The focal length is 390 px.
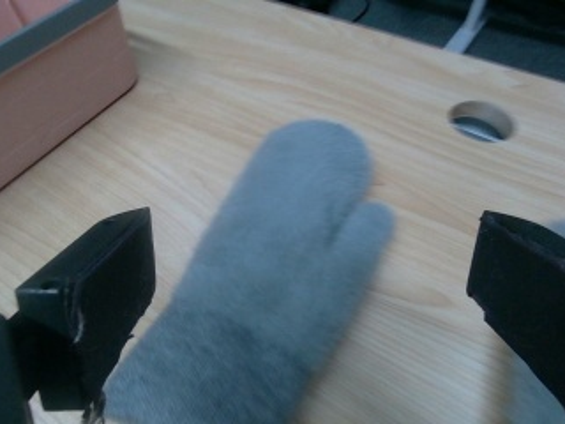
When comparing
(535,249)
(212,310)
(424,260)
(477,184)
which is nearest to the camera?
(535,249)

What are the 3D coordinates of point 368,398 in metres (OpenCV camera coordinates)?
(0.042, 0.093, 0.191)

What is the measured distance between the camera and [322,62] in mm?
362

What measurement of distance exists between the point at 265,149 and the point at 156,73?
16.5 cm

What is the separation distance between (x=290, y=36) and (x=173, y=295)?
11.82 inches

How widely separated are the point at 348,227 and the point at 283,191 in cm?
4.3

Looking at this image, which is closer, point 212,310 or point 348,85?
point 212,310

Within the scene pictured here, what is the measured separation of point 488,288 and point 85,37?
0.30 m

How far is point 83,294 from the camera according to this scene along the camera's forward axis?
0.202 feet

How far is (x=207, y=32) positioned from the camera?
39.6 cm

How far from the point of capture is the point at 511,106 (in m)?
0.32

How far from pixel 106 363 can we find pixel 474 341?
0.647 feet

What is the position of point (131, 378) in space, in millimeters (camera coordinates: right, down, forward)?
(-67, 74, 167)

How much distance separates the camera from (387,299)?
22.2 cm

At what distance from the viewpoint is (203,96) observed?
333 mm

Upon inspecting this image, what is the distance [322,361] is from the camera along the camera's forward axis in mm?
186

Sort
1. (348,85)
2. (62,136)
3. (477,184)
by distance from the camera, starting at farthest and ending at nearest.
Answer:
1. (348,85)
2. (62,136)
3. (477,184)

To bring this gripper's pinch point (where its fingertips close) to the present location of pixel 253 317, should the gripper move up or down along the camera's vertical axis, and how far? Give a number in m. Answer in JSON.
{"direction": "down", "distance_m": 0.045}

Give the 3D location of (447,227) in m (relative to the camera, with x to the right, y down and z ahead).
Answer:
(0.107, 0.010, 0.251)

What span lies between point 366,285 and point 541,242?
15.8 cm

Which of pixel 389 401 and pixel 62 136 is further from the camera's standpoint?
pixel 62 136

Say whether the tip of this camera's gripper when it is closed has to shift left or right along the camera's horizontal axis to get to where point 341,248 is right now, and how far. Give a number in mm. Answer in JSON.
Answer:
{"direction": "right", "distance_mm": 27}

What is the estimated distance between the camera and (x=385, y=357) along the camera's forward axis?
0.664 ft

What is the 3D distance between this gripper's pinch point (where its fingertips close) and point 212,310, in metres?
0.10

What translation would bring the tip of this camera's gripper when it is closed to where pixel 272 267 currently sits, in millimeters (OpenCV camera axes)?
(-11, 22, 87)

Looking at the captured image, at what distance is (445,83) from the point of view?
341mm

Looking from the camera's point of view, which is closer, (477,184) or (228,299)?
(228,299)
